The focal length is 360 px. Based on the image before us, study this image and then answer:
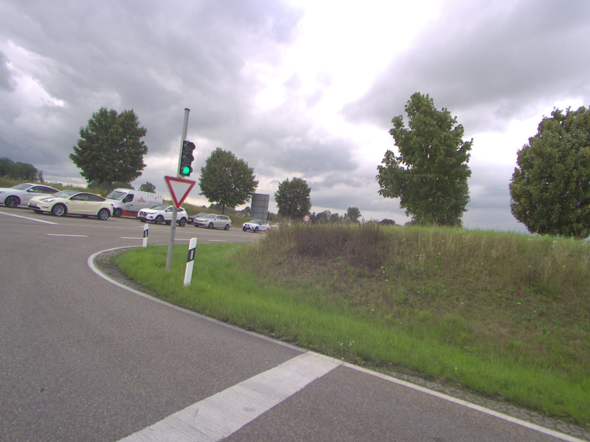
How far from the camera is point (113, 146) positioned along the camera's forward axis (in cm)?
4097

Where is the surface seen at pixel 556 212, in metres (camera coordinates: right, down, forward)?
(21.42, -0.68, 28.64)

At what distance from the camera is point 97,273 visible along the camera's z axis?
7956 mm

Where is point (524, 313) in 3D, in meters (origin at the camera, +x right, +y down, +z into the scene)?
(4.20, 1.62, 6.38)

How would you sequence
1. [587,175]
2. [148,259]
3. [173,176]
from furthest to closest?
[587,175]
[148,259]
[173,176]

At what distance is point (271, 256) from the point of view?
36.6 feet

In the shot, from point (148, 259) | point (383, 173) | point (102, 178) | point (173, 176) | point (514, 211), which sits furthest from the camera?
point (102, 178)

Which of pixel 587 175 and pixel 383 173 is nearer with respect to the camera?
pixel 383 173

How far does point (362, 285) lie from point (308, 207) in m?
65.0

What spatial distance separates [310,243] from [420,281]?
3.46m

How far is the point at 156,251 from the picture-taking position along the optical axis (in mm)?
12063

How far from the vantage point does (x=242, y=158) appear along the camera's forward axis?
57.4 metres

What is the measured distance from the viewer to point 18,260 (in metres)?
8.17

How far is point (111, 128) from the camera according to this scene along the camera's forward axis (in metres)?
40.3

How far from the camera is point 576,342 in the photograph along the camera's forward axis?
5.49 metres

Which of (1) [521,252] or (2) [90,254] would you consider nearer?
(1) [521,252]

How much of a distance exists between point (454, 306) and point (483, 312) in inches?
21.0

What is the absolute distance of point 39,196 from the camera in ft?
72.3

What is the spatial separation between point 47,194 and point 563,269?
1119 inches

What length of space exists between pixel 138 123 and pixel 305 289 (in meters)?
41.0

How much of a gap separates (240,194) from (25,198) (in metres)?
33.4

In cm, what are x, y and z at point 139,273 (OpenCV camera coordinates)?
(-328, 108, 790)

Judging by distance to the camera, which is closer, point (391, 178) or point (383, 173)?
point (391, 178)
